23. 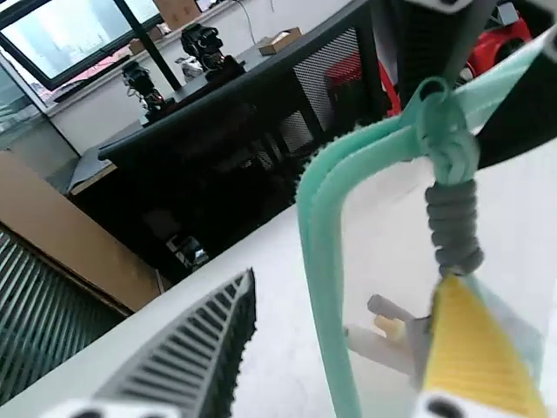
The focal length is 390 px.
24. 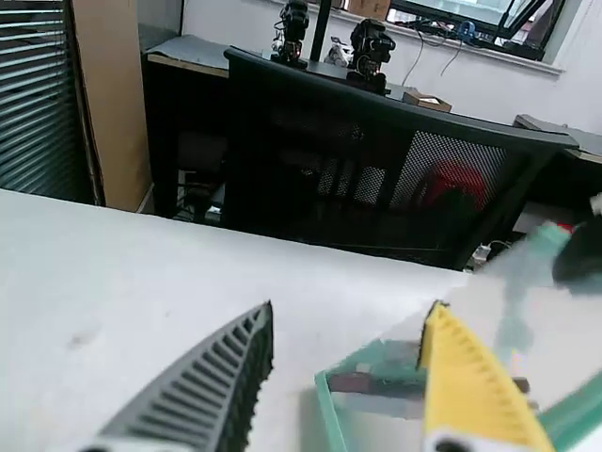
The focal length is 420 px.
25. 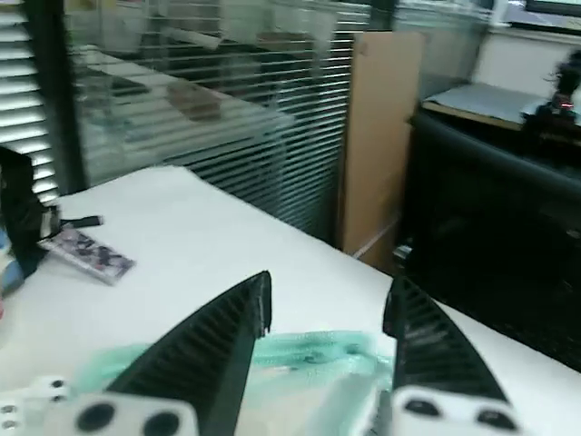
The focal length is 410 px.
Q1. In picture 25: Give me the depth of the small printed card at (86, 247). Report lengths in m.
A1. Looks like 0.501 m.

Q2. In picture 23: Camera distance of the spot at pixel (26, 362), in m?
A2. Estimated at 0.767 m.

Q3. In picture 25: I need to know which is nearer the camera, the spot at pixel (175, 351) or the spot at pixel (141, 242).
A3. The spot at pixel (175, 351), it seems.

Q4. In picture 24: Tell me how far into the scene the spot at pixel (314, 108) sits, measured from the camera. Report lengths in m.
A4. Depth: 0.523 m.

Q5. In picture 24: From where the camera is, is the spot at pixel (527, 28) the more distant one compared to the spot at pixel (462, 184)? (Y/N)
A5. Y.

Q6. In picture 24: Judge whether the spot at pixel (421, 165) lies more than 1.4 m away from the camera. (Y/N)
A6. N.

